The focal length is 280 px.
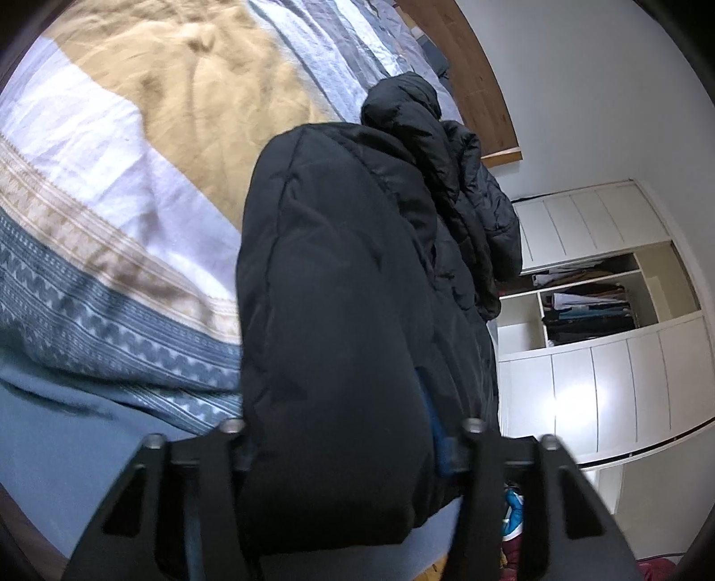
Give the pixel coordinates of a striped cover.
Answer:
(103,188)

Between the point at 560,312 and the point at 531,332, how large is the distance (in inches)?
17.94

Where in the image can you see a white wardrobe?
(594, 313)

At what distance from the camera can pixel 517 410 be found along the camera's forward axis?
55.21 inches

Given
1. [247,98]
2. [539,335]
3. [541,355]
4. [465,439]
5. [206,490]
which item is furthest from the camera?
[539,335]

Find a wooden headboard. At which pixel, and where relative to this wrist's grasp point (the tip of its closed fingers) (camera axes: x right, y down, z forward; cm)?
(473,80), offset (81.6, -155.8, 116.2)

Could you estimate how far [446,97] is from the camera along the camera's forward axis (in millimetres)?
1238

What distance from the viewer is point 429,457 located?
0.254 ft

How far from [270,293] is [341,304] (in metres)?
0.03

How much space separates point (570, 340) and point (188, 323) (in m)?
2.10

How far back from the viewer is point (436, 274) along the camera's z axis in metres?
0.22

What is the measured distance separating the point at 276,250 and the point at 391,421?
77 millimetres

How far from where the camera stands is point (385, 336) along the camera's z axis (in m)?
0.10

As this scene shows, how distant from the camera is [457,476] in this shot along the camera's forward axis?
0.214 ft

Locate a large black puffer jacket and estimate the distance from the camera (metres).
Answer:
(349, 286), 0.104 metres

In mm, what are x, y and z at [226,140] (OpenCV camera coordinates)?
(-72, -92, 124)

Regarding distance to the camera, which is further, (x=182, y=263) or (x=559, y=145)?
(x=559, y=145)

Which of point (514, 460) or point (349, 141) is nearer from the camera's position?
point (514, 460)

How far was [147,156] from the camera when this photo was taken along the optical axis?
0.08m

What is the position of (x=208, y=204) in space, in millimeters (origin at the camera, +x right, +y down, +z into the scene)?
(-70, -47, 113)

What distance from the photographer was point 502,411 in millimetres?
1462
